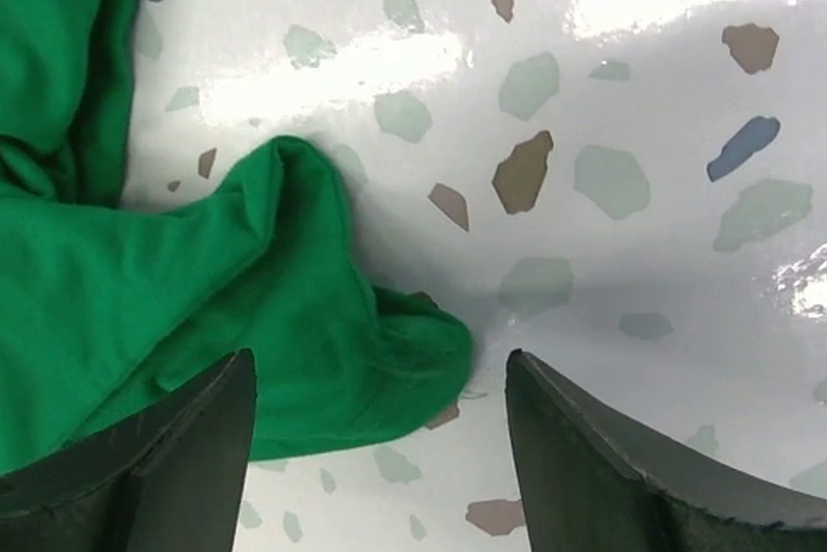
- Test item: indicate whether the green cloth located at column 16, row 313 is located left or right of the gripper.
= left
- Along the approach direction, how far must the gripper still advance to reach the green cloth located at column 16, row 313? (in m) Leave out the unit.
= 0.025
